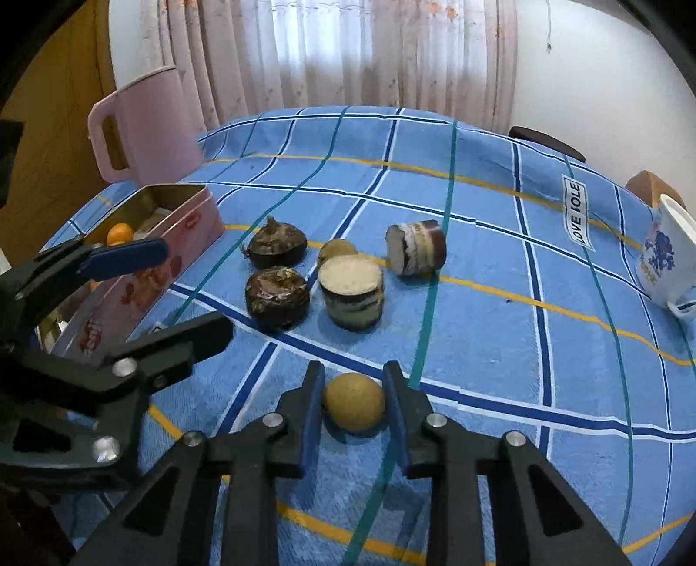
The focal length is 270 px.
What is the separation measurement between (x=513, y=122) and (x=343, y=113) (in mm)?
2282

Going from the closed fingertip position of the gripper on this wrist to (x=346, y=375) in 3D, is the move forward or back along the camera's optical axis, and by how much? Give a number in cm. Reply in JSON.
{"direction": "back", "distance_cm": 1.9}

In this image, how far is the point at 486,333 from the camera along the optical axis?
0.14 meters

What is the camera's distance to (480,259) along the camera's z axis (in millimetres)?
178

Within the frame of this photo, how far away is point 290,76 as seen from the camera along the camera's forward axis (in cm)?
79.2

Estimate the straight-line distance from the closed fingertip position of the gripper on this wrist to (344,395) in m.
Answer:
0.03

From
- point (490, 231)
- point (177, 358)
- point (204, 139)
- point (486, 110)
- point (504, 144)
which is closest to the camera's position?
point (177, 358)

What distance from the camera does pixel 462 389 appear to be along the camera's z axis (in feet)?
0.39

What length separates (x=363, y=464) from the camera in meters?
0.10

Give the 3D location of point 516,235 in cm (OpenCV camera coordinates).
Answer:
(14.5, -5.6, 19.6)

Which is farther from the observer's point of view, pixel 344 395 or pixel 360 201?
pixel 360 201

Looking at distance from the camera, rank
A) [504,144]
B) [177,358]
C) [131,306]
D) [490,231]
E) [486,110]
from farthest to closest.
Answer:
[486,110]
[504,144]
[490,231]
[131,306]
[177,358]

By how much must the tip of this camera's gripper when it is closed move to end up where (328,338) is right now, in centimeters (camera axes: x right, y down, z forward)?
(-1.3, -1.6, 1.5)

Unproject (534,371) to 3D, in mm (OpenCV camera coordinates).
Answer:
(101, 39, 118)

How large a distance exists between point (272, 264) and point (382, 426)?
12.4cm

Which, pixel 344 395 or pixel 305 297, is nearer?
pixel 344 395

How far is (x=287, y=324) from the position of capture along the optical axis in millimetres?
150

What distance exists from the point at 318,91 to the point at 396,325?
4.052 feet

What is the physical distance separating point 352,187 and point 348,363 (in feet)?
0.62

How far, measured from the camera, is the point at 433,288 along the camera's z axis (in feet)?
0.53

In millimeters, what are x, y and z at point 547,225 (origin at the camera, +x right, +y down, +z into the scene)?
(197, -75, 208)

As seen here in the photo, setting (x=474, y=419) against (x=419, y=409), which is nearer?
(x=419, y=409)

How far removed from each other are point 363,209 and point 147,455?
241 millimetres

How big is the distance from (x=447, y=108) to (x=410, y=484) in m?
1.87

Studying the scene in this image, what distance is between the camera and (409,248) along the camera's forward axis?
151mm

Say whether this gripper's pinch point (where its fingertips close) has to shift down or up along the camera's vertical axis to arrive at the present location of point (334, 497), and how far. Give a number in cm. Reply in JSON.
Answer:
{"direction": "down", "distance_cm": 4.7}

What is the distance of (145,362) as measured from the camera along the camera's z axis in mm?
66
